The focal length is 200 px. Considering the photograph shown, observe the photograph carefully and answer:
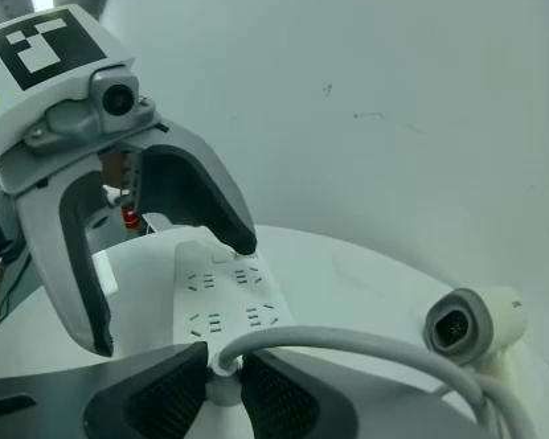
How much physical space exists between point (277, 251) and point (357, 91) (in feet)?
0.908

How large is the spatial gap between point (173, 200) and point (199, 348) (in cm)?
10.5

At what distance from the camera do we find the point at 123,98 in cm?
7.7

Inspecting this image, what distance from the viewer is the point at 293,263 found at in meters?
0.252

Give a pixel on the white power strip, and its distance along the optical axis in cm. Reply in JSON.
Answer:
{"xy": [228, 296], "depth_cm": 15.1}

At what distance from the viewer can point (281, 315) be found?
0.146 meters

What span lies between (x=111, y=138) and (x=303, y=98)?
348mm

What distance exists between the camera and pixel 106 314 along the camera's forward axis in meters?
0.063

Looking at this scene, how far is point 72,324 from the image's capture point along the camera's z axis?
1.97 inches

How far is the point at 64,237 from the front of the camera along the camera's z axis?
5.7 cm

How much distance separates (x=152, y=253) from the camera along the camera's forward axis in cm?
22.2

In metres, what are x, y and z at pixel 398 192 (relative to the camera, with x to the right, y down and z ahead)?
(0.192, -0.043, 0.298)

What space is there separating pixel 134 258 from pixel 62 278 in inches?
6.97

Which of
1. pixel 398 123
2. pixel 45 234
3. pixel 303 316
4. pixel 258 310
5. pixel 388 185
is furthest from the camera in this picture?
pixel 388 185

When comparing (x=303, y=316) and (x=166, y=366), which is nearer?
(x=166, y=366)

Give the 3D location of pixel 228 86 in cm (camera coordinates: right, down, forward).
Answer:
(-10.0, -33.5, 44.7)

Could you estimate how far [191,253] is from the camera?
0.617 feet

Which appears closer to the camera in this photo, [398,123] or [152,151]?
[152,151]
